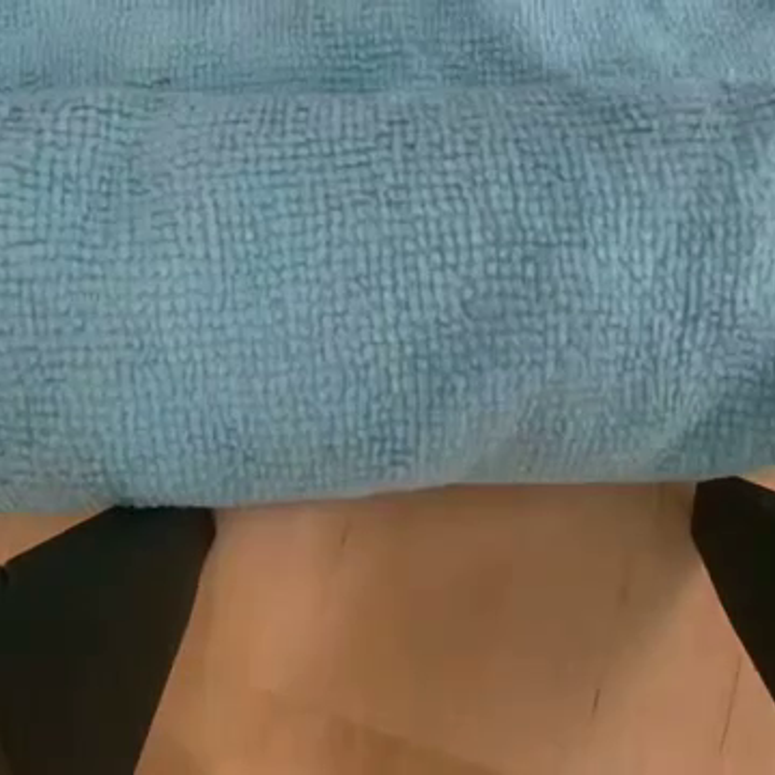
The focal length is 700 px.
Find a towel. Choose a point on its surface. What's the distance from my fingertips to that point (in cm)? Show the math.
Where the fingertips would meet: at (477, 509), depth ≈ 10.9 cm
Towel: at (91, 298), depth ≈ 7.9 cm
Forward = object depth - fingertip depth = 7.9 - 10.9 = -3.0 cm
Right of the fingertips ≈ -4.7 cm
Down from the fingertips ≈ -2.9 cm
Straight-line distance = sqrt(forward^2 + right^2 + down^2) = sqrt((-3.0)^2 + (-4.7)^2 + (-2.9)^2) = 6.3 cm
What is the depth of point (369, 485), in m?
0.089
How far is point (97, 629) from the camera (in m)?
0.073
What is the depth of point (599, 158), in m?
0.080
